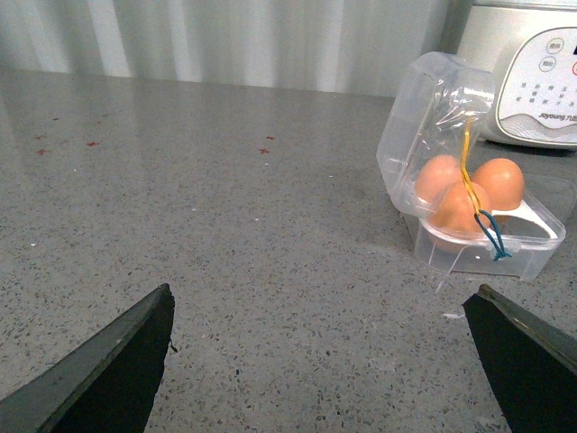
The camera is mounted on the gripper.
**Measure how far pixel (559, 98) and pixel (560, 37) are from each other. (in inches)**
2.8

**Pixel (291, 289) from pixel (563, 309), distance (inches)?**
7.2

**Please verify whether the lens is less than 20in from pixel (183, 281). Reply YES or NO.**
YES

